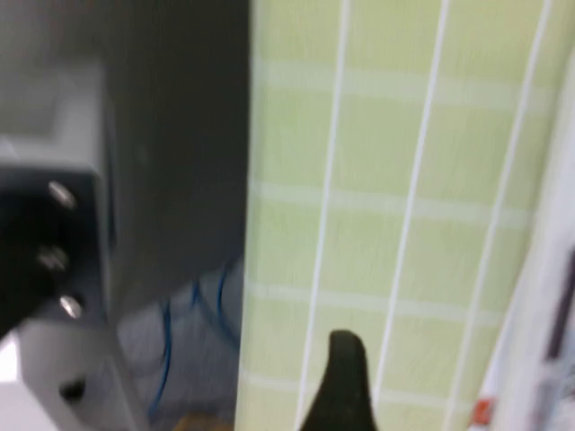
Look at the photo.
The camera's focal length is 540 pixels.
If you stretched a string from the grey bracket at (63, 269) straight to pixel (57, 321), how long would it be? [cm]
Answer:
Just about 3.5 cm.
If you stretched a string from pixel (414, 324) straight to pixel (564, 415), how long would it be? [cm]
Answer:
Just about 8.1 cm.
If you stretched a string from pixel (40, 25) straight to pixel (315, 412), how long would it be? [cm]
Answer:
Just about 24.1 cm.
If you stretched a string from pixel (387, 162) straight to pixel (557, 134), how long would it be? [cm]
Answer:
Just about 7.1 cm.
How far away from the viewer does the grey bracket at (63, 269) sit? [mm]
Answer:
Roughly 286 mm from the viewpoint.
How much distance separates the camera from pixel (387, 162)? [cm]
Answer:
I'd estimate 25.4 cm.
